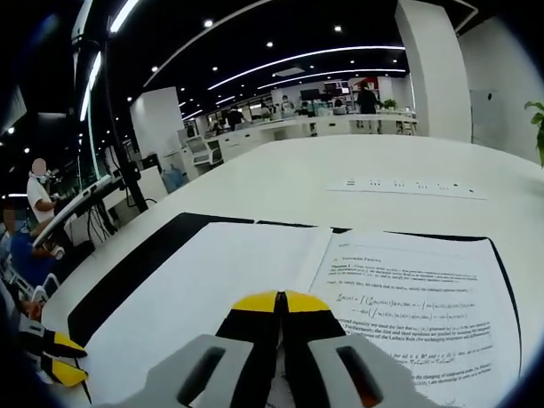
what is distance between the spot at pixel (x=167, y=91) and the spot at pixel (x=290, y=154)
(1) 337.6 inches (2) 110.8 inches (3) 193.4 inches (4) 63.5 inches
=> (3)
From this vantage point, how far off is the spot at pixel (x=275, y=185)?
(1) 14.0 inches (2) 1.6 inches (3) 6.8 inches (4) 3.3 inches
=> (1)
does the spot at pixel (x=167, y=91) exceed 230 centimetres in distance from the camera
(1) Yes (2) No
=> (1)
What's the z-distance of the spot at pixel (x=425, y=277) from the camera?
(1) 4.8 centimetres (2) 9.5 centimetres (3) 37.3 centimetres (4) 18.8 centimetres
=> (2)
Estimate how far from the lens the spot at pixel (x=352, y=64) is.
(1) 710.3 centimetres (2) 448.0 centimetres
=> (2)
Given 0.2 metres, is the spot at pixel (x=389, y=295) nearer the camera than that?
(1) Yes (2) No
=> (1)
